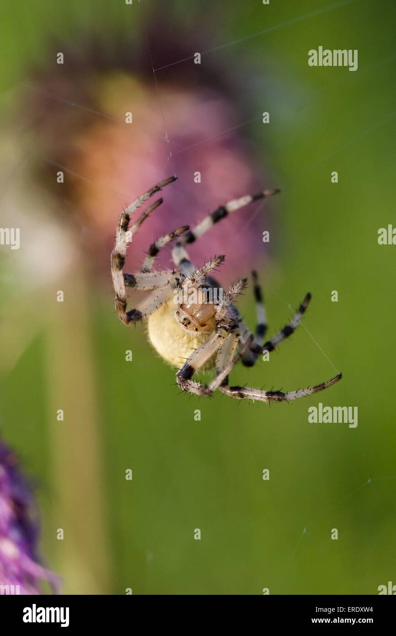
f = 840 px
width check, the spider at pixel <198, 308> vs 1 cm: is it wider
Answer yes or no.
yes

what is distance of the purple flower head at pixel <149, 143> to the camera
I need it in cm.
Roughly 9.3 cm from the viewpoint.

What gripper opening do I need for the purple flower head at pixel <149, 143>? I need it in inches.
Approximately 1.3 in.

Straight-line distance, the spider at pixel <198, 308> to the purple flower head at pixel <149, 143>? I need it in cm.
The distance is about 2.0 cm.

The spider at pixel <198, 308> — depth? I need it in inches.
About 3.4 in from the camera.

